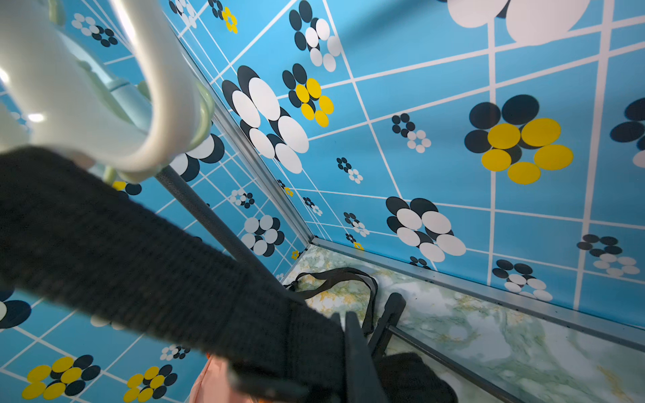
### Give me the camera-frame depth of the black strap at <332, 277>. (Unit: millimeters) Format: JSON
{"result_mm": 606}

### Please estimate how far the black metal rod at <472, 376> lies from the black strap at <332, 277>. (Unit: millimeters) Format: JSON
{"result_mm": 345}

